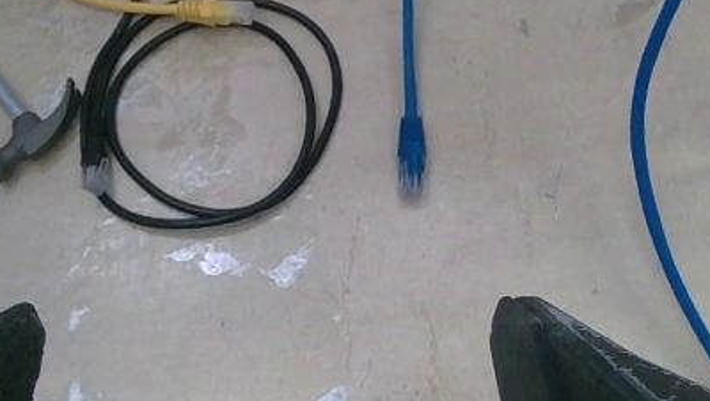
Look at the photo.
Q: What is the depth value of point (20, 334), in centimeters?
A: Depth: 12.7 cm.
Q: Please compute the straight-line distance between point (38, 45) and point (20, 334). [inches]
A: Approximately 13.5 in.
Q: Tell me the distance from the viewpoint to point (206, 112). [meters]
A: Approximately 0.413 m.
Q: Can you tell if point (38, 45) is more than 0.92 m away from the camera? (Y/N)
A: N
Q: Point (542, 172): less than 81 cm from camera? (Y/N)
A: Y
